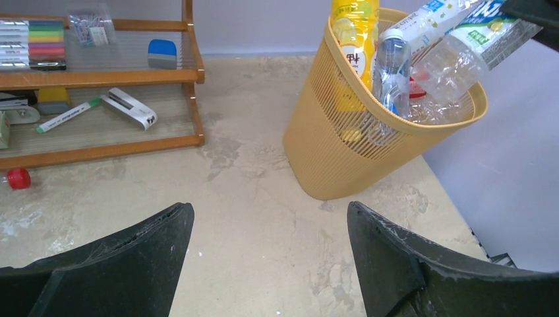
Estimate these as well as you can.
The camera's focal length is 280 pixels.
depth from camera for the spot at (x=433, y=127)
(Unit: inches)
Maybe 14.5 inches.
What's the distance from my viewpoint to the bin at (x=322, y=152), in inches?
Approximately 19.6 inches.
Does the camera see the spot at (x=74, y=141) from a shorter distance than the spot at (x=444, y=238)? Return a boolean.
true
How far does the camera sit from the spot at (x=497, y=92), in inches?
I'd say 24.4 inches.
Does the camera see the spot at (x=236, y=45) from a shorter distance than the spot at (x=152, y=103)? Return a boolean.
false
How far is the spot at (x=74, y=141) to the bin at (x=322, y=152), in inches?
Approximately 17.7 inches.
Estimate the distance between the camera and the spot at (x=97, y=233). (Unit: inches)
Approximately 17.9 inches.
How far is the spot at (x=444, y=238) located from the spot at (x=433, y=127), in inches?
About 16.3 inches apart.
